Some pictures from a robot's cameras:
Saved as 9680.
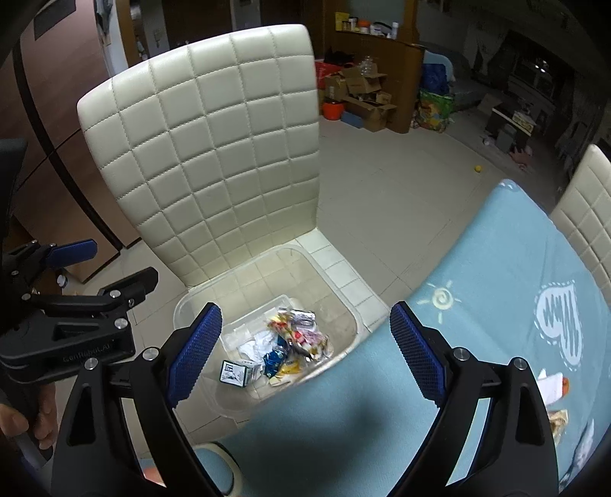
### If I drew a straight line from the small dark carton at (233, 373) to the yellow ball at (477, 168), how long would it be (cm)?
223.9 centimetres.

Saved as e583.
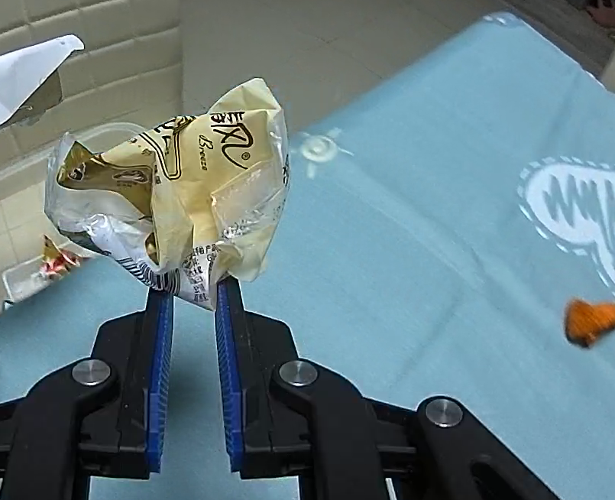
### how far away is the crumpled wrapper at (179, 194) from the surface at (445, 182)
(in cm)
24.3 centimetres.

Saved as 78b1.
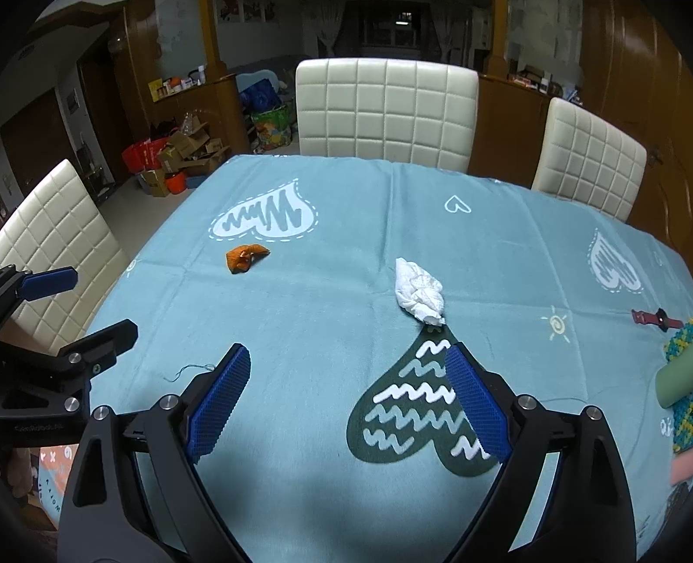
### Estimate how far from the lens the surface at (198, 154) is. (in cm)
182.3 centimetres.

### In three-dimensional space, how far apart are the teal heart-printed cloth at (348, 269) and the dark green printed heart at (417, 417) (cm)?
17.6 centimetres.

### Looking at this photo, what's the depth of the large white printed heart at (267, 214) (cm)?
38.0 centimetres.

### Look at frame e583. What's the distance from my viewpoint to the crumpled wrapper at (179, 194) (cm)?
10.5 centimetres.

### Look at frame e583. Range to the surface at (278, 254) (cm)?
26.2 centimetres.

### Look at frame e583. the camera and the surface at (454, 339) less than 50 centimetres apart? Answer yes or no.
Yes.

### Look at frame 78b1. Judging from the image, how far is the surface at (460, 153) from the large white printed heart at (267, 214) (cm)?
41.6 centimetres.

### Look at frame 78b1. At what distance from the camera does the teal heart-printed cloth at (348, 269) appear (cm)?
30.5 centimetres.

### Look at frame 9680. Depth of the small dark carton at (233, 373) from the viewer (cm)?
33.5 centimetres.

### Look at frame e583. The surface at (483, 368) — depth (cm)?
24.8 centimetres.

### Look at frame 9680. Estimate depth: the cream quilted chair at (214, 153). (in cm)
34.8 centimetres.

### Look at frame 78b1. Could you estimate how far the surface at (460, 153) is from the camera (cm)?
49.3 centimetres.

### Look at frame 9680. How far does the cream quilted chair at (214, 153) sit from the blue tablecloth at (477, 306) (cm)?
42.4 centimetres.

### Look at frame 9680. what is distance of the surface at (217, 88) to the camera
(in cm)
27.8 centimetres.

